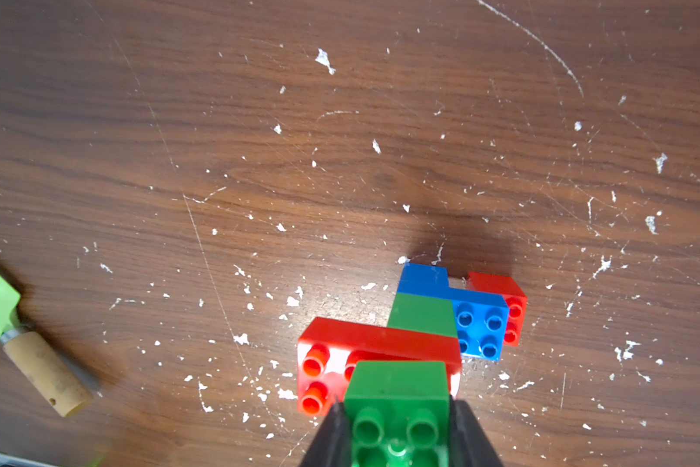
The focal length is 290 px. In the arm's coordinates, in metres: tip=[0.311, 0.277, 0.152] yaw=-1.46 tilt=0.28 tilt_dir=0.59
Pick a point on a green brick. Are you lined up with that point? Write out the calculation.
Green brick: pixel (418, 313)
Going straight down, the gripper lands at: (392, 421)
Gap right in the picture ≈ 0.007 m
Gap up in the picture ≈ 0.013 m
Picture right, in the arm's axes = (cos(yaw), sin(yaw)) = (cos(-1.46), sin(-1.46)) = (0.111, -0.994)
Picture up, in the arm's axes = (-sin(yaw), cos(yaw)) = (0.994, 0.111)
Move = gap right · picture right + gap up · picture up = 0.007 · (0.111, -0.994) + 0.013 · (0.994, 0.111) = (0.014, -0.006) m
New position = tip + move = (0.311, 0.277) + (0.014, -0.006) = (0.325, 0.271) m
Length of the move = √(0.014² + (-0.006)²) = 0.015 m
Lined up (within 0.02 m)? 0.015 < 0.02, so yes
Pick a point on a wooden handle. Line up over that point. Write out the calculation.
Wooden handle: pixel (51, 381)
Going straight down, the gripper lands at: (392, 421)
Gap right in the picture ≈ -0.320 m
Gap up in the picture ≈ -0.089 m, ignoring height (the point only appears above the landing spot because of the viewpoint)
Picture right, in the arm's axes = (cos(yaw), sin(yaw)) = (cos(-1.46), sin(-1.46)) = (0.111, -0.994)
Picture up, in the arm's axes = (-sin(yaw), cos(yaw)) = (0.994, 0.111)
Move = gap right · picture right + gap up · picture up = -0.320 · (0.111, -0.994) + (-0.089) · (0.994, 0.111) = (-0.124, 0.308) m
New position = tip + move = (0.311, 0.277) + (-0.124, 0.308) = (0.187, 0.585) m
Length of the move = √((-0.124)² + 0.308²) = 0.332 m
Lined up before moving (within 0.02 m)? 0.332 ≥ 0.02, so no
